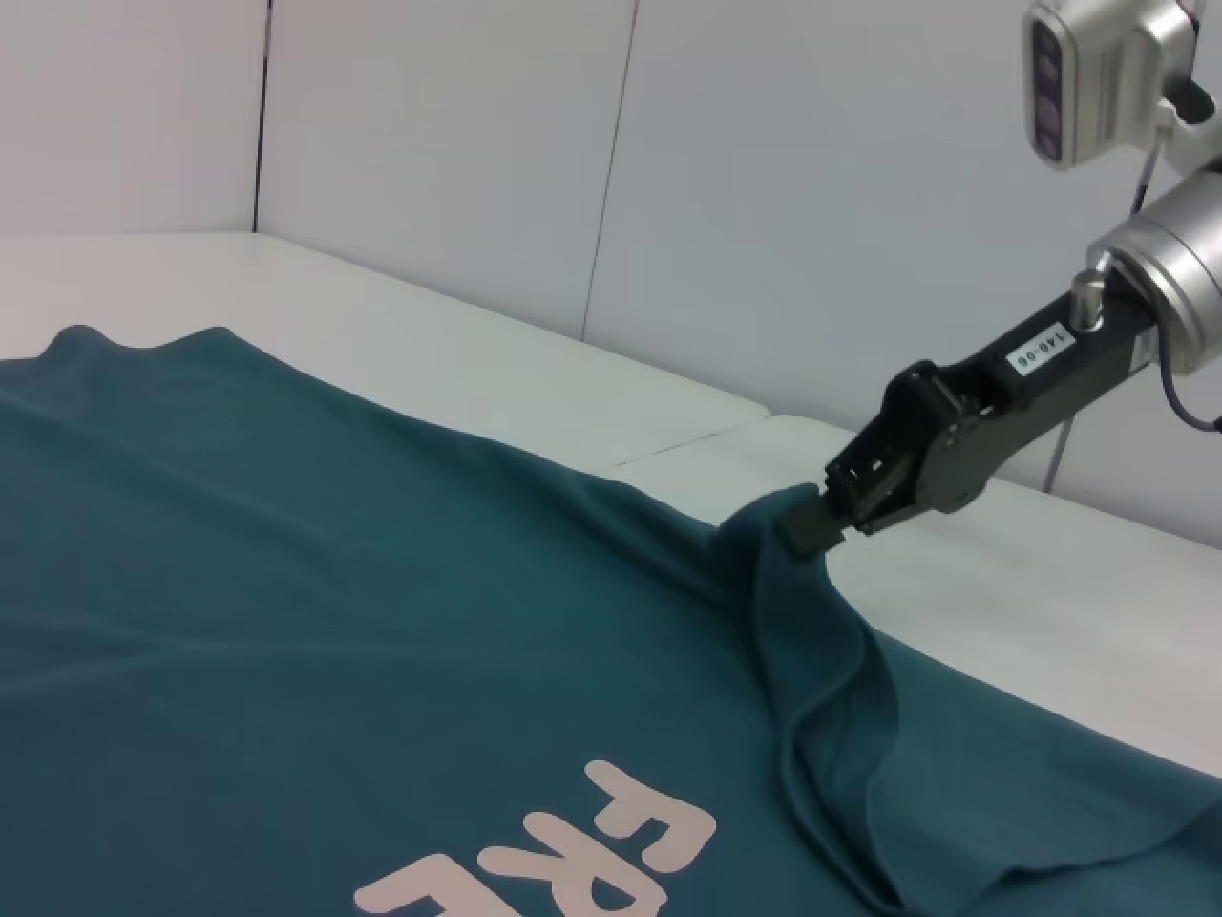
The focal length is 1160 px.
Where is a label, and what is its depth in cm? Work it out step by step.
Location: (1051, 342)
Edge pixels: (1014, 367), (1067, 332)
Size in the image = √((1067 - 1014)² + (367 - 332)²) = 64 px
Physical size ≈ 2.5 cm
Depth = focal length · physical size / size in the image = 1160 · 2.5 / 64 = 45.3 cm
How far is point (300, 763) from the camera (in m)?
0.342
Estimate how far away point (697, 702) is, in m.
0.408
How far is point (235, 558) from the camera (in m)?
0.463
